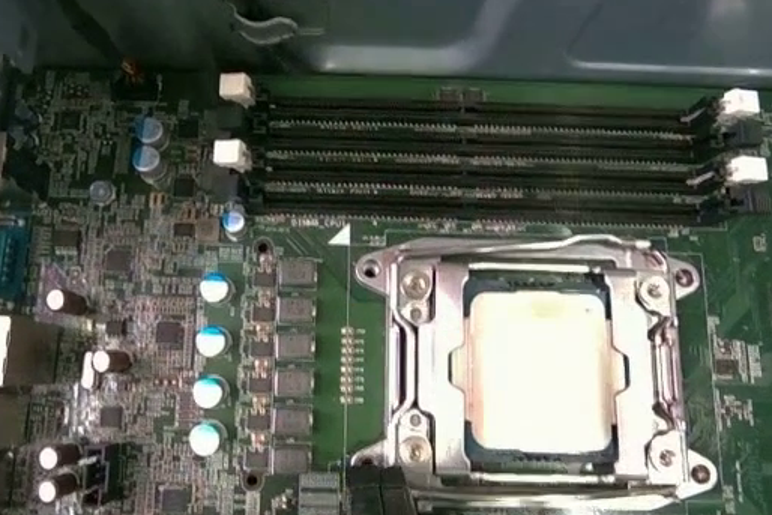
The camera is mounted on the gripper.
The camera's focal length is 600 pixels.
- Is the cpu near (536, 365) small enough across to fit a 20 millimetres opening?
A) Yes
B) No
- B
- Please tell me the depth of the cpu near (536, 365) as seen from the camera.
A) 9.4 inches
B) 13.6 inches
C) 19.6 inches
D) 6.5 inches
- D
